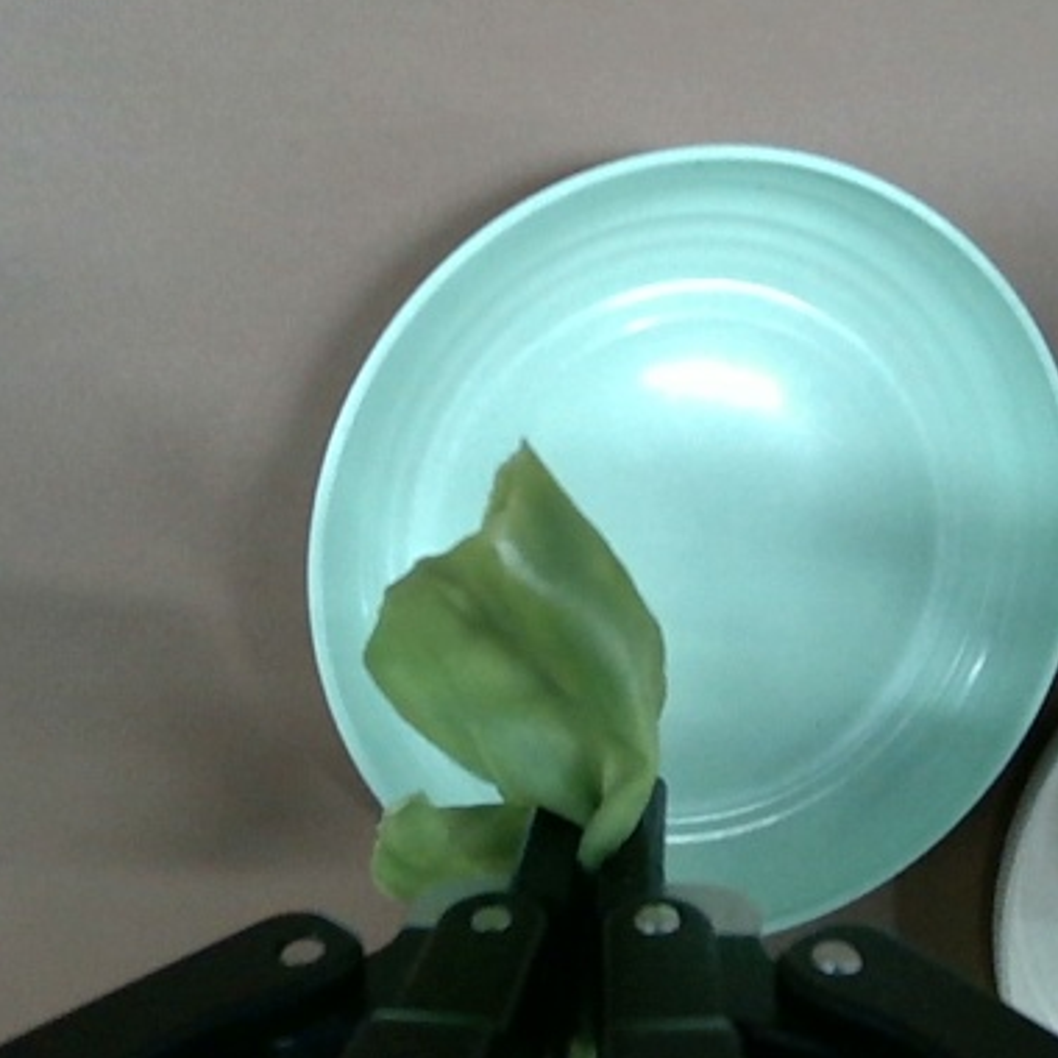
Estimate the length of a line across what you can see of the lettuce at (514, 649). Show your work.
Physical size ≈ 4.9 cm
Edges: (507, 461), (522, 839)
Size in pixels = sqrt((522 - 507)^2 + (839 - 461)^2) = 378 px
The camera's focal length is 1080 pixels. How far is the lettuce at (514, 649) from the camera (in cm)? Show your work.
Distance from the camera = focal length * physical size / size in pixels = 1080 * 4.9 / 378 = 14.0 cm
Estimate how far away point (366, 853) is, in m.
0.27
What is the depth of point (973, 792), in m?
0.29
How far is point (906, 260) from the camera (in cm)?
26.6
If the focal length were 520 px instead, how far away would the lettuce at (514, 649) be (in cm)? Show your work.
Distance from the camera = focal length * physical size / size in pixels = 520 * 4.9 / 378 = 6.7 cm
